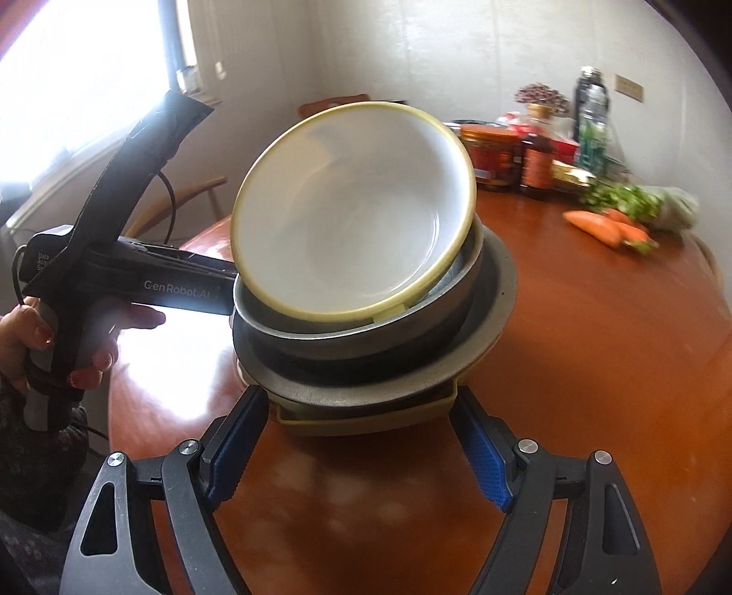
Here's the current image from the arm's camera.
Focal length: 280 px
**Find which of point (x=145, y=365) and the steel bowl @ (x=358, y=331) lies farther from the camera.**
I think point (x=145, y=365).

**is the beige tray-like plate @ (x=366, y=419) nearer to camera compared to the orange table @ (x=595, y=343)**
yes

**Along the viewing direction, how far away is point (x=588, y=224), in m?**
0.27 m, roughly.

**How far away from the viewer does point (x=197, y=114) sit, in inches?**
4 in from the camera.

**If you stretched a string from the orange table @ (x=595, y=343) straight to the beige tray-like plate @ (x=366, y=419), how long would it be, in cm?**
Around 19 cm, point to point.

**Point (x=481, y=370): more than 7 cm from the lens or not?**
yes

